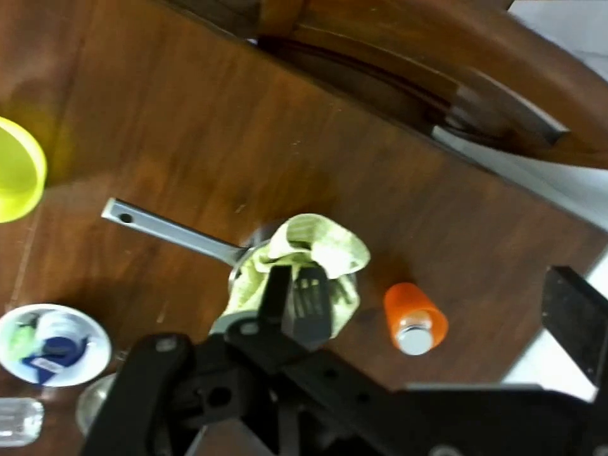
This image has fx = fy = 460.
(1) Quick check: how far is pixel (242, 415) from pixel (375, 230) in m?
Solution: 0.548 m
(2) What's the z-distance of pixel (178, 98) from the camera in m?
Solution: 0.541 m
(3) Estimate the distance that separates pixel (178, 98) and pixel (174, 181). In m, please.
Solution: 0.102 m
(4) checking depth order, pixel (65, 428) or pixel (174, 181) nearer the camera?
Solution: pixel (174, 181)
(5) Can you estimate how far pixel (297, 120) is from pixel (98, 75) in m?
Solution: 0.224 m
(6) Camera-to-pixel (98, 75) range in m?
Solution: 0.523 m
(7) Is pixel (242, 415) further back in the scene than pixel (375, 230)? Reply YES or NO.
Solution: NO
